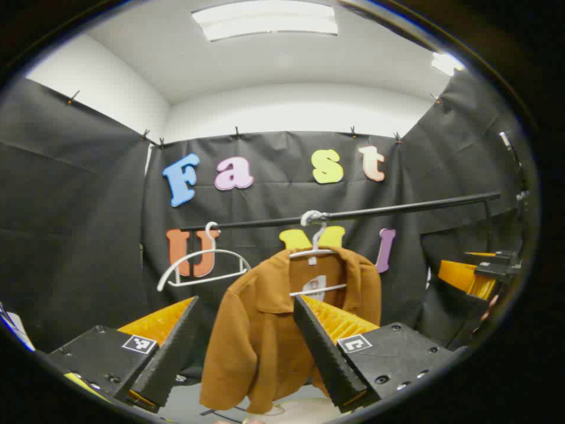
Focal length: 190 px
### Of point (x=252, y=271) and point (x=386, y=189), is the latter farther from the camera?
Yes.

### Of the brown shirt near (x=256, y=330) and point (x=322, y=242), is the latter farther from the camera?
Yes.

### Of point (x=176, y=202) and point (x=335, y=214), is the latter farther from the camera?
No.

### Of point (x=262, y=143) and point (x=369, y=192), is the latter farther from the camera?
No.

